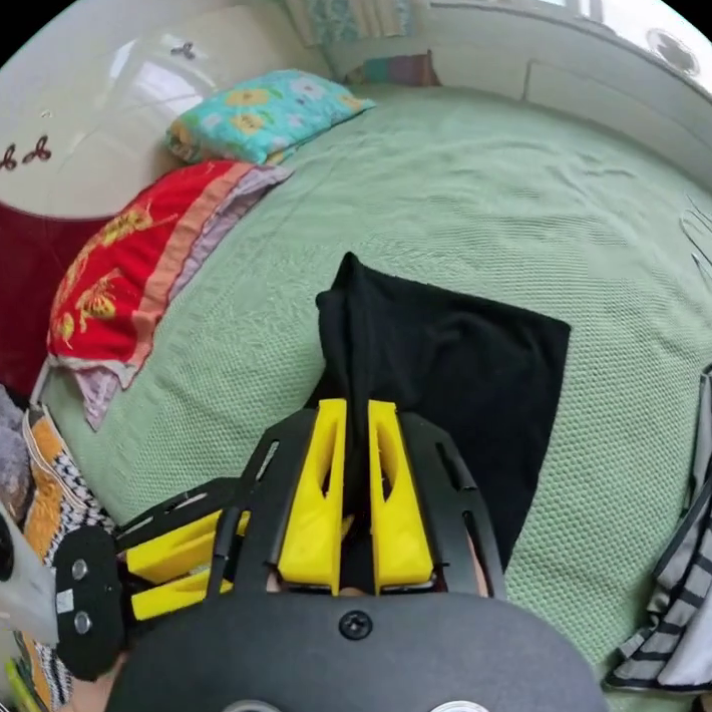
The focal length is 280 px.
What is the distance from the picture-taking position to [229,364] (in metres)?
0.30

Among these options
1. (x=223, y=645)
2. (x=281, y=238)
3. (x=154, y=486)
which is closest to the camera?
(x=223, y=645)

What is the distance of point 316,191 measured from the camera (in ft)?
1.52

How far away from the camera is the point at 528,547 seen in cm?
16.1

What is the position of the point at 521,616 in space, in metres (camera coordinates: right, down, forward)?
(0.034, 0.051, 0.034)

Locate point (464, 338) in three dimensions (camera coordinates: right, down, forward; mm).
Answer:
(98, -18, 245)

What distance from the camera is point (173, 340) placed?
35.8 centimetres

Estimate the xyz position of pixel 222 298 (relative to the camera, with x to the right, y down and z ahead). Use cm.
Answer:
(-18.7, -8.7, 37.2)

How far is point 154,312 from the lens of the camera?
38.4 centimetres

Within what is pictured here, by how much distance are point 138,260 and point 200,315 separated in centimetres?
18.1

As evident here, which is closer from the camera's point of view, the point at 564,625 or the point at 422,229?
the point at 564,625

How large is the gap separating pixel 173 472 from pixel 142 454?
67 mm

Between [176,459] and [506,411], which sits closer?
[506,411]

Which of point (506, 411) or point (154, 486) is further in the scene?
point (154, 486)

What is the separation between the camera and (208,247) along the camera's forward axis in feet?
1.47

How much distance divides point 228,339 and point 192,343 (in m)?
0.06

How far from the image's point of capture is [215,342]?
332mm

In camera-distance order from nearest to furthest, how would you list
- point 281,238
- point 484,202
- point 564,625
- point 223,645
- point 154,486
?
point 223,645 → point 564,625 → point 154,486 → point 484,202 → point 281,238

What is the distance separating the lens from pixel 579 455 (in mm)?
183

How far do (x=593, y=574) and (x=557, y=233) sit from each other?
0.39 metres

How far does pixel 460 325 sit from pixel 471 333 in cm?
1.3

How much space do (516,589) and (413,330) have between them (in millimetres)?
243

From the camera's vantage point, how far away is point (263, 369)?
0.29 meters
